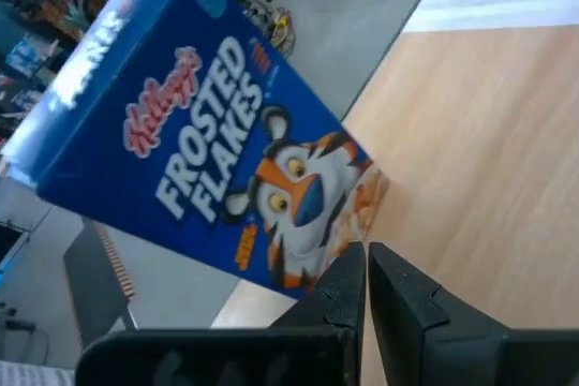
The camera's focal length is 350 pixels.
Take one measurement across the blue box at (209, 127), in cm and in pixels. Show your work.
True size ≈ 12.2 cm
Endpoints: (62, 69), (375, 192)
Apparent size = √((375 − 62)² + (192 − 69)²) = 336 px
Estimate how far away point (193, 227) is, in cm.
10.9
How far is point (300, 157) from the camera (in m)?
0.131
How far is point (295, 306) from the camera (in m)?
0.066
